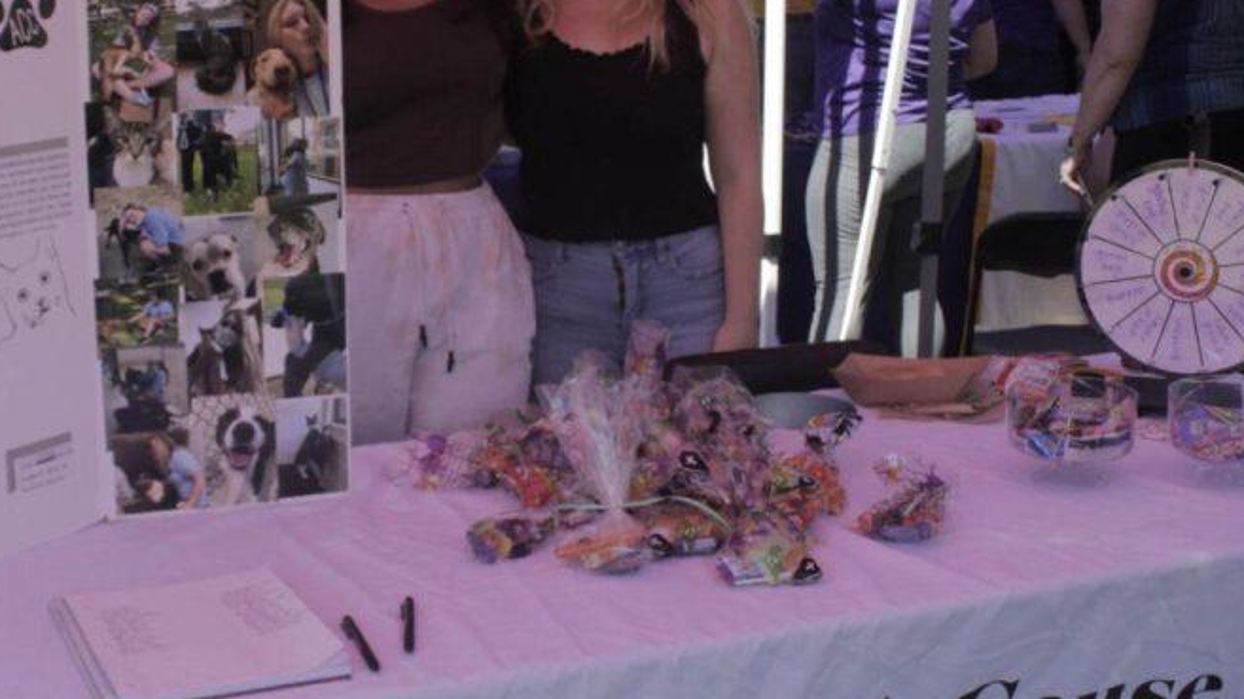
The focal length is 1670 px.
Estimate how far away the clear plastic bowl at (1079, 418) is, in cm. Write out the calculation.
Opposite edges: (1005, 411), (1137, 412)
True size ≈ 15.9 cm
Apparent size = sqrt((1137 - 1005)^2 + (412 - 411)^2) = 132 px
Distance from the camera = focal length * true size / apparent size = 1670 * 15.9 / 132 = 201.2 cm
